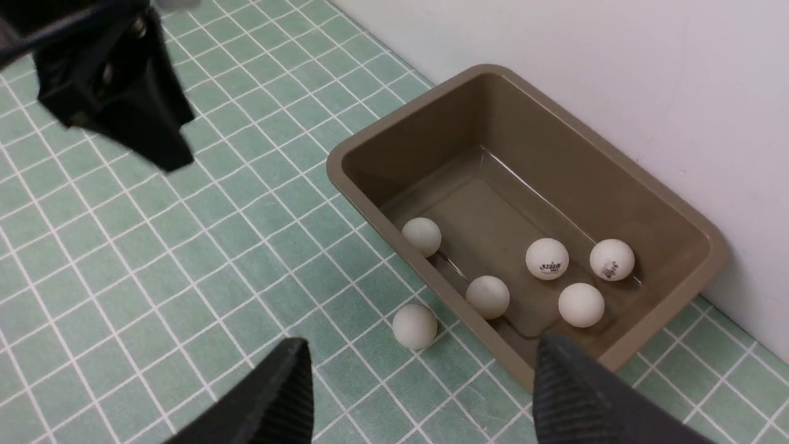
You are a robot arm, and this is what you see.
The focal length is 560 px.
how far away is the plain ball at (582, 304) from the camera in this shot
0.498 metres.
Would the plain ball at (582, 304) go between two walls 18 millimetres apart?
No.
